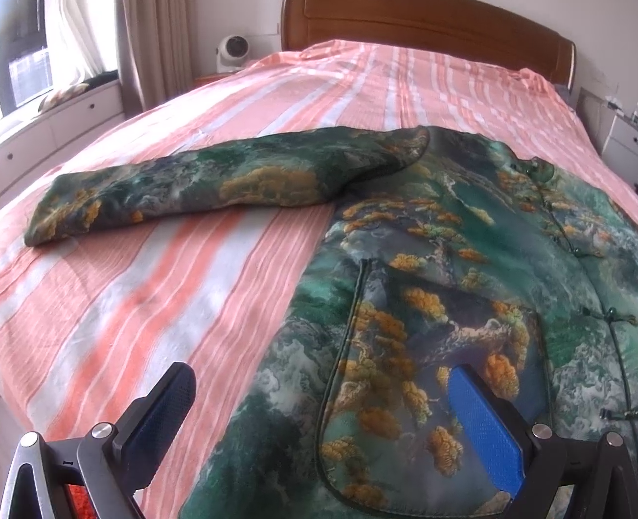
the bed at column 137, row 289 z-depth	203 mm
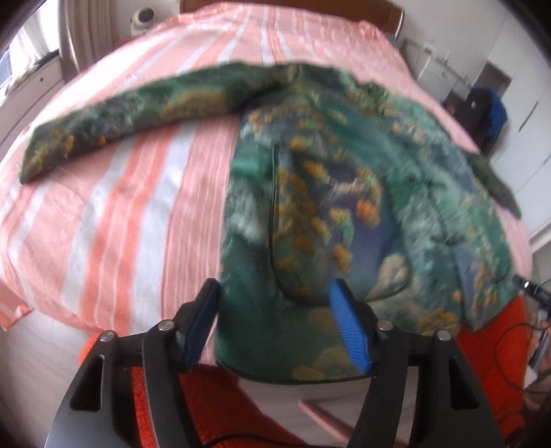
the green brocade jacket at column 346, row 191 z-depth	198 mm
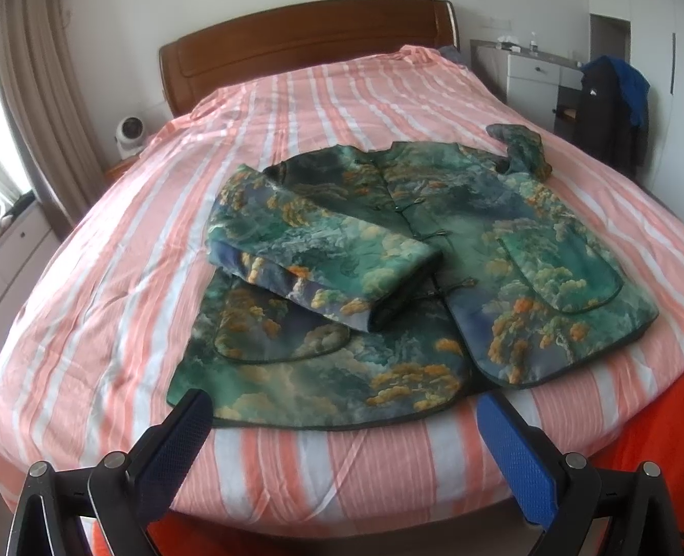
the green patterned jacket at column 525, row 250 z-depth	353 mm
